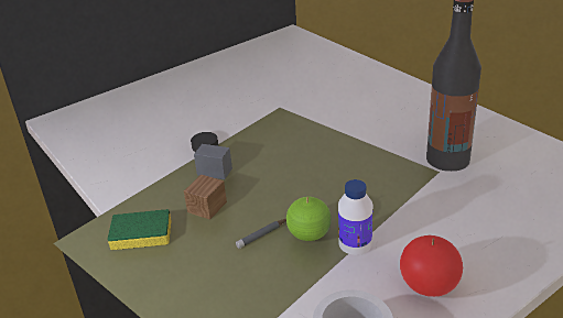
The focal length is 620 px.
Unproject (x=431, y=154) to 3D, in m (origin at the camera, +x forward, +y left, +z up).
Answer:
(1.092, -0.263, 0.008)

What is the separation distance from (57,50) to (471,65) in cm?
84.8

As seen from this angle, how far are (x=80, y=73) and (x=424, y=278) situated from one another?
2.961 feet

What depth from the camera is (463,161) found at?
1078 millimetres

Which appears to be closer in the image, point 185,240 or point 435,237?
point 435,237

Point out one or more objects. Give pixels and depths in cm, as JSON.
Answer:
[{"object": "block", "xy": [213, 161], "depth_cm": 108.7}, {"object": "sponge", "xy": [139, 229], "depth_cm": 96.8}, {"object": "bottle", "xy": [454, 94], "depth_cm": 99.9}]

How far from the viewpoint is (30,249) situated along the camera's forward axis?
7.842 feet

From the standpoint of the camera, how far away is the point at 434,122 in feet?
3.452

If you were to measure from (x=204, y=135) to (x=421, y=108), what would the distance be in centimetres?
44.7

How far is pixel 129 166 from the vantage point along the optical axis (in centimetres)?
115.8

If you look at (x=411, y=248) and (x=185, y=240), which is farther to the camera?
(x=185, y=240)

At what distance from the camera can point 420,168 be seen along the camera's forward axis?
1.096 meters

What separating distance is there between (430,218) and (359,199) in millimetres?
166

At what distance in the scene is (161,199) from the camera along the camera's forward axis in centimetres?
106.8

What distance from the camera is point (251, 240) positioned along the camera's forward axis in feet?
3.147

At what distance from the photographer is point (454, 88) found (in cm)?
99.4

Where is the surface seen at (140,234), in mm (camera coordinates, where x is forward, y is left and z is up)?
(958, 219, -118)
